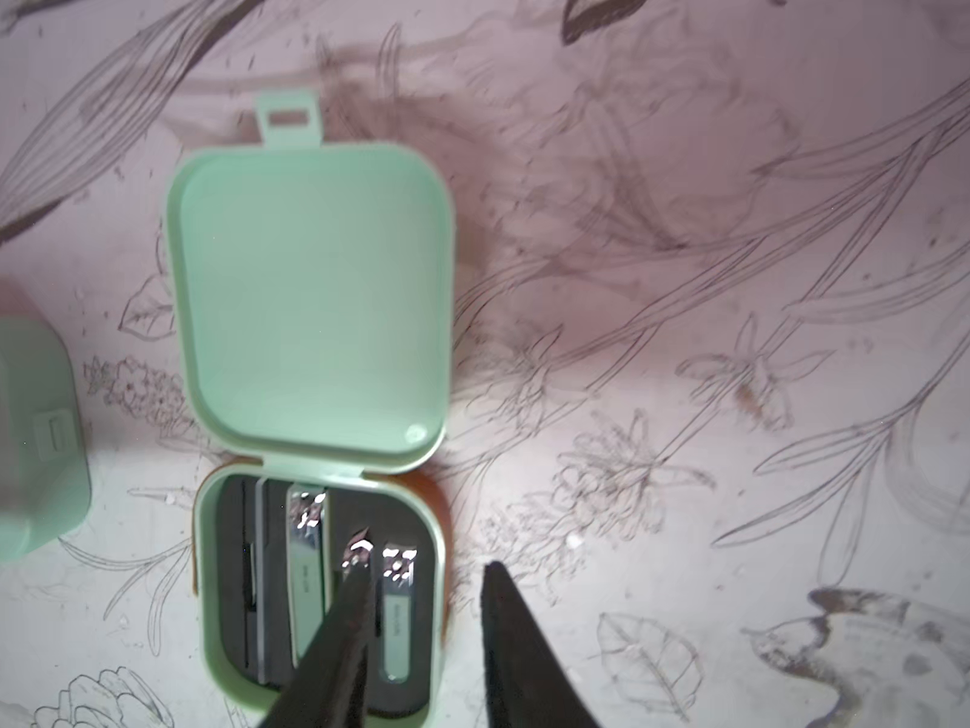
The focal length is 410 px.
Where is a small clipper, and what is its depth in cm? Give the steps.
Pixel: (397, 580)
Edges: (392, 682), (399, 546)
Apparent size = √((399 - 392)² + (682 - 546)²) = 136 px
Actual size ≈ 5.8 cm
Depth = focal length × actual size / apparent size = 410 × 5.8 / 136 = 17.5 cm
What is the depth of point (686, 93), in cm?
13.7
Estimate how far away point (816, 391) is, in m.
0.14
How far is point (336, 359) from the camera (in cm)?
16.0
